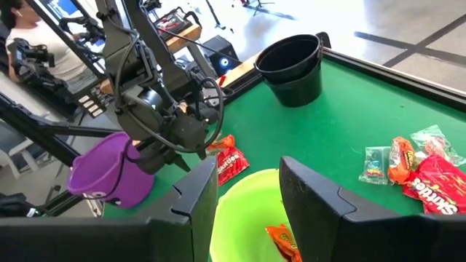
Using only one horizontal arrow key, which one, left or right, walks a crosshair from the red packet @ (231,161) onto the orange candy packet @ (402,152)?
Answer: Right
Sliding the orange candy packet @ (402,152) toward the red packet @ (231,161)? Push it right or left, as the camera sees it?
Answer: Left
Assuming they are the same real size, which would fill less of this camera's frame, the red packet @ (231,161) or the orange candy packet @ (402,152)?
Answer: The red packet
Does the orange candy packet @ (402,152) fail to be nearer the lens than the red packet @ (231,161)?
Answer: No
